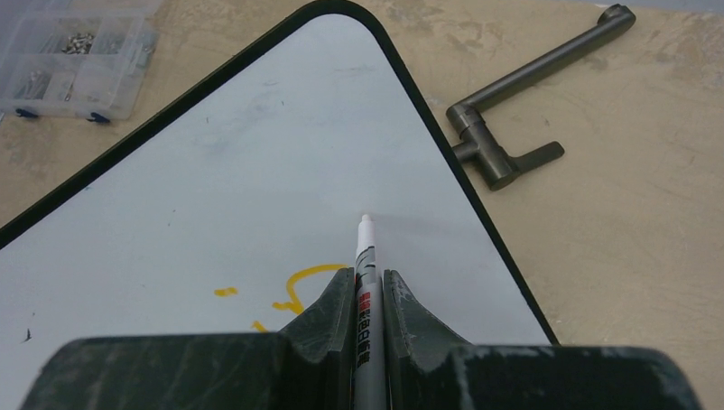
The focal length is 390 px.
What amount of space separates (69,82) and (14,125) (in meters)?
0.105

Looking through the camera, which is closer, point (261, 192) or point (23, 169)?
point (261, 192)

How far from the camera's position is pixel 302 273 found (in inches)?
7.53

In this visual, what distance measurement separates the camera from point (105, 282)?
0.167 meters

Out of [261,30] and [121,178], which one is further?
[261,30]

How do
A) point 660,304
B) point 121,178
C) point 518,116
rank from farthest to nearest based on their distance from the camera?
point 518,116
point 660,304
point 121,178

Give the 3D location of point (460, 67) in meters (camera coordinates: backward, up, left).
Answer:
(-0.399, 0.141, -0.101)

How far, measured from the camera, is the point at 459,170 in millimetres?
198

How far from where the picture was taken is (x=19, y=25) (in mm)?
541

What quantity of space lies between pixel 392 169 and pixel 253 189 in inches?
2.50

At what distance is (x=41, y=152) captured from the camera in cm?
50.3

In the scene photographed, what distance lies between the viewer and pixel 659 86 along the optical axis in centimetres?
34.5

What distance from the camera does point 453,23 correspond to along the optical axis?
0.418 m

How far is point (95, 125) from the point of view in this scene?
49.5cm

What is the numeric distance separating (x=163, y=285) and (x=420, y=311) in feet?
0.422

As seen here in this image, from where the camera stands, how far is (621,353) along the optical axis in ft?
0.107

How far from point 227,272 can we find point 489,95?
0.937ft

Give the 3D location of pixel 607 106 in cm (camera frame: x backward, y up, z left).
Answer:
(-35.1, 9.1, -22.6)

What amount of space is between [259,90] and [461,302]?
156 millimetres

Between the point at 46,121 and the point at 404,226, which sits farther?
the point at 46,121

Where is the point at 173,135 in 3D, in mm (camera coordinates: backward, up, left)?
(-158, 27, 74)

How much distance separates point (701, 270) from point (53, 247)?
415 mm

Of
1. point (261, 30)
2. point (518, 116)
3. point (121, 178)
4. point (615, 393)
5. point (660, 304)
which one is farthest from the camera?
point (261, 30)
